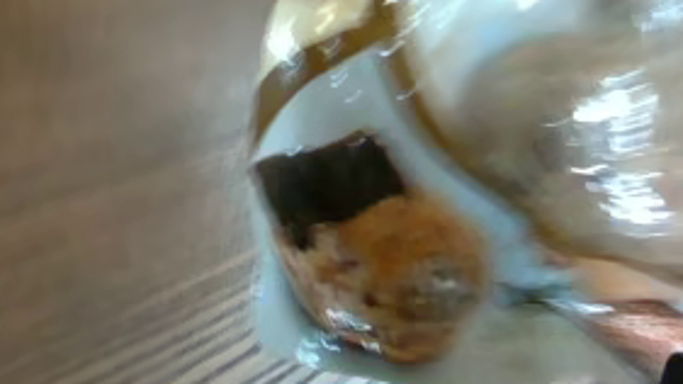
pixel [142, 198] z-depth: 0.233m
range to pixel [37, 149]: 0.213m
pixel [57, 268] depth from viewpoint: 0.216m
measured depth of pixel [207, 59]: 0.250m
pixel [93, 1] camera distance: 0.226m
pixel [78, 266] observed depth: 0.220m
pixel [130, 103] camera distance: 0.232m
